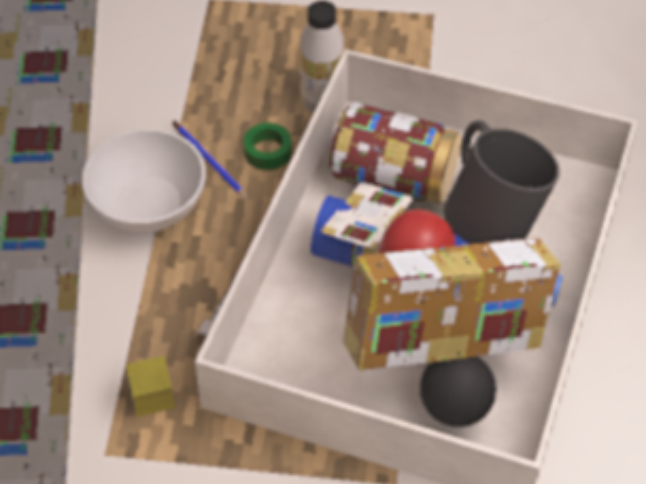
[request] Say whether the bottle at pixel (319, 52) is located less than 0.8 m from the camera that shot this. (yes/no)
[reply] No.
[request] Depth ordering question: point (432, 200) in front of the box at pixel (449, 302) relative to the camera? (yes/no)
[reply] No.
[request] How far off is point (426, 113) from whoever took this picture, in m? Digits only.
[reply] 1.49
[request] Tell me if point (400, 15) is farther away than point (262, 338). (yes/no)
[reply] Yes.
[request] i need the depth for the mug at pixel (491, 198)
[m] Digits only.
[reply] 1.29
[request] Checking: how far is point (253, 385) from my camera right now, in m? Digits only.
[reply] 1.23
